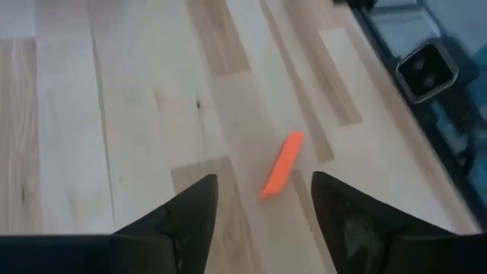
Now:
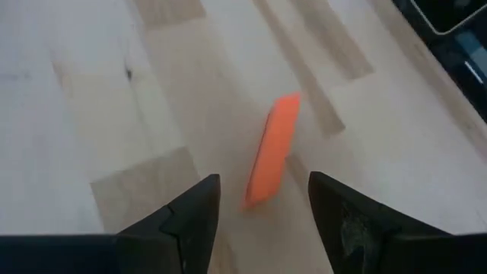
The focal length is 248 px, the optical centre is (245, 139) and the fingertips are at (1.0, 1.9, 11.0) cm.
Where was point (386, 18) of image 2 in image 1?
[380, 86]
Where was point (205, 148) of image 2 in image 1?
[240, 157]
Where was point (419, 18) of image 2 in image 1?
[404, 88]
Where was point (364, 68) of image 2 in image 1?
[355, 118]
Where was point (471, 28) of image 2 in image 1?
[438, 101]
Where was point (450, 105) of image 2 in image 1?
[418, 153]
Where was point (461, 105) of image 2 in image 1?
[426, 154]
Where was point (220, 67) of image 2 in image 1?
[256, 106]
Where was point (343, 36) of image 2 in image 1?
[344, 94]
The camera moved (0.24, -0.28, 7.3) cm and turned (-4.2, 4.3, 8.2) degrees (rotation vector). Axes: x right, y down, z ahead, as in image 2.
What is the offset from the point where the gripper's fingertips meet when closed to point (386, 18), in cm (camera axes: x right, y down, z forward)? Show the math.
In image 1: (380, 86)
Lens distortion: small
Without the rotation = (380, 86) rotated by (4.2, -4.3, -8.2) degrees = (349, 52)
Shift in x = 349 - 386 = -37 px
Pixels from centre = 349 - 245 = 104 px
Depth = (focal length · move right - pixels from centre · move ahead) / shift = (248 · 0.24 - 104 · 7.3) / (-37) = (59.52 - 759.2) / (-37) = -699.68 / (-37) = 18.9 cm
Right of the camera ≈ 11.0 cm
Down from the camera ≈ -9.4 cm
Offset = (right, down, depth) - fingertips = (11.0, -9.4, 18.9) - (1.0, 1.9, 11.0) = (10.0, -11.3, 7.9) cm
Between the fingers? no
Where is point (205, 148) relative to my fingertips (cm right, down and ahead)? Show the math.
In image 1: (240, 157)
Lens distortion: small
Without the rotation = (240, 157) rotated by (4.2, -4.3, -8.2) degrees = (223, 141)
Shift in x = 223 - 205 = 18 px
Pixels from centre = 223 - 245 = -22 px
Depth = (focal length · move right - pixels from centre · move ahead) / shift = (248 · 0.24 - (-22) · 7.3) / 18 = (59.52 - (-160.6)) / 18 = 220.12 / 18 = 12.2 cm
Right of the camera = (x - centre x) · depth / focal length = (205 - 245) · 12.2 / 248 = -2.0 cm
Down from the camera = (y - centre y) · depth / focal length = (148 - 139) · 12.2 / 248 = 0.4 cm
Offset = (right, down, depth) - fingertips = (-2.0, 0.4, 12.2) - (1.0, 1.9, 11.0) = (-3.0, -1.5, 1.2) cm
Between the fingers? no
